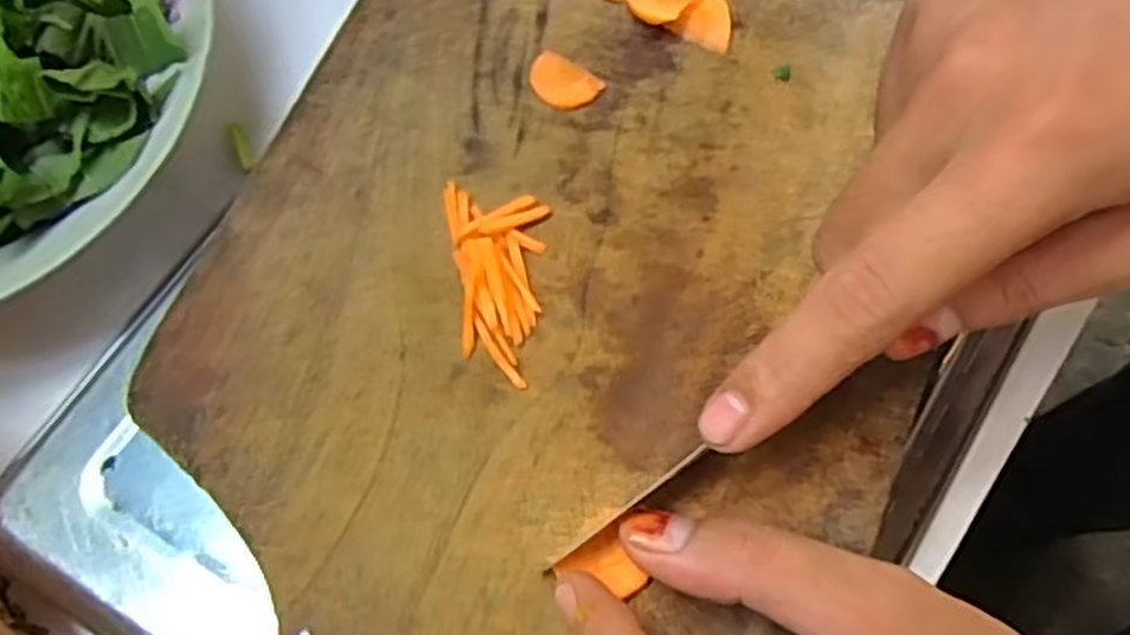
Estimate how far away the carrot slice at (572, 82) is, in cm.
24.5
